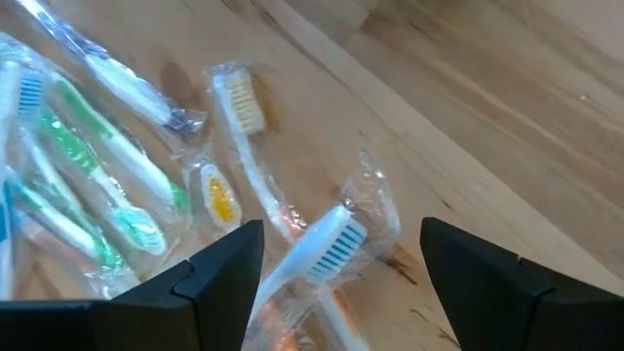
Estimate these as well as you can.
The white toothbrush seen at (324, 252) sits 0.5 inches from the gripper's fingertips.
